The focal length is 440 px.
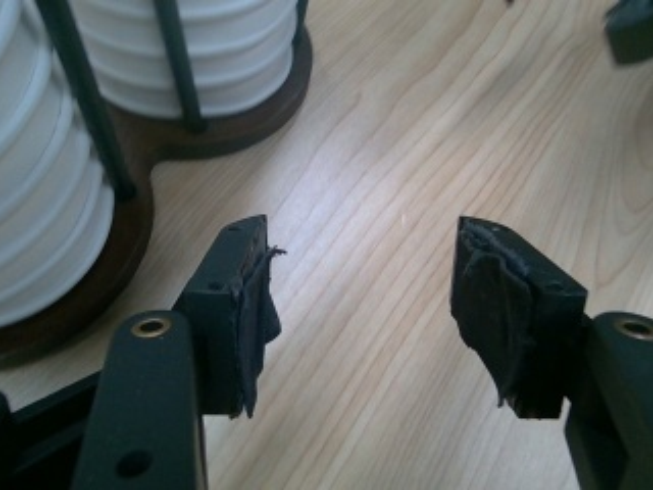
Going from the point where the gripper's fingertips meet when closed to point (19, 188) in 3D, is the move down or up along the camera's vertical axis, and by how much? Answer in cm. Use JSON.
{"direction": "up", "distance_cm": 2.1}

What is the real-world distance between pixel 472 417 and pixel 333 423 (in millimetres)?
47

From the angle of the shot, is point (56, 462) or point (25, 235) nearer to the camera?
point (56, 462)

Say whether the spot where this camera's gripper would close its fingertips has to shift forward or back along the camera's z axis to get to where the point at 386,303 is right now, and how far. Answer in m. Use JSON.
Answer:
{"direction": "forward", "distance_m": 0.047}

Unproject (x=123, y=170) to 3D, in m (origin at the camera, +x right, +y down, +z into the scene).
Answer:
(-0.066, -0.024, 0.143)

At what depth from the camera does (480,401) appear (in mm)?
151

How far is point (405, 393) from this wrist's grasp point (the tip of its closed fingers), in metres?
0.06

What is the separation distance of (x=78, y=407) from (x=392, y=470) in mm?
103

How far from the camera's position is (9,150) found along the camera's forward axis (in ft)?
0.32

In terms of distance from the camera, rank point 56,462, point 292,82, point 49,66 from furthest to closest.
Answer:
point 292,82, point 49,66, point 56,462

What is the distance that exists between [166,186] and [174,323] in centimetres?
11.1

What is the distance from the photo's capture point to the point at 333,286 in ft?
0.53

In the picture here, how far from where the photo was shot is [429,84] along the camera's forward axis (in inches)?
8.41

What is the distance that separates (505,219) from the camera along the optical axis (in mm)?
186

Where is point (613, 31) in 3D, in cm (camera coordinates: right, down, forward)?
(8.4, -6.2, 13.0)

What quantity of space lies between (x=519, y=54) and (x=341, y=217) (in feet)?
0.47

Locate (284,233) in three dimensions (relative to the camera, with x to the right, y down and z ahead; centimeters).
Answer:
(-1.6, -0.4, 16.7)

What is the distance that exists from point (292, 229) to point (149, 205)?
0.05 metres

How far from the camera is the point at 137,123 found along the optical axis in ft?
0.55

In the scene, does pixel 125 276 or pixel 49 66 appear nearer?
pixel 49 66

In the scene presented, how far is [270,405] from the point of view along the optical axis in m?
0.14

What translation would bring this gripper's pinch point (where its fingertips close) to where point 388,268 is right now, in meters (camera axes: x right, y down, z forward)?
(0.016, 0.001, 0.054)

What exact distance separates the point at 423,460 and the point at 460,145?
131 millimetres

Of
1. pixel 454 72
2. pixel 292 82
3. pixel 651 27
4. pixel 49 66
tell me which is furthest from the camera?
pixel 454 72

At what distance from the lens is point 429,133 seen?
0.656 ft

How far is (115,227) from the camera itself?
0.15 metres
